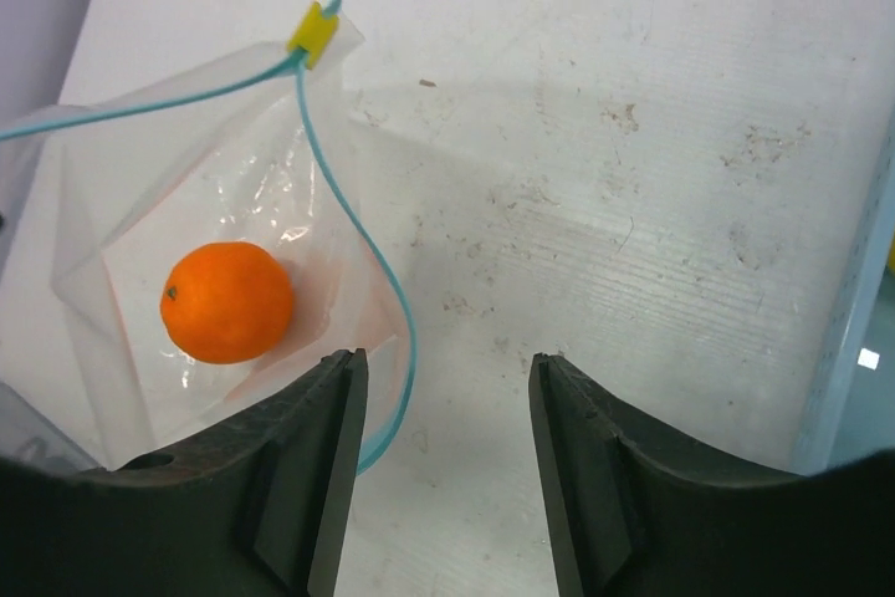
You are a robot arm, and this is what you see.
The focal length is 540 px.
Operator: Right or left: which way to slide the gripper toward the small orange fruit? Reply in plain English.
Robot: For alignment with the small orange fruit, the direction of travel is left.
Operator: Along the approach vector, what's the offset from the TCP to the small orange fruit? (in inches) Reply in plain English.
Robot: Along where the gripper points, the separation between its tips and the small orange fruit is 4.5 in.
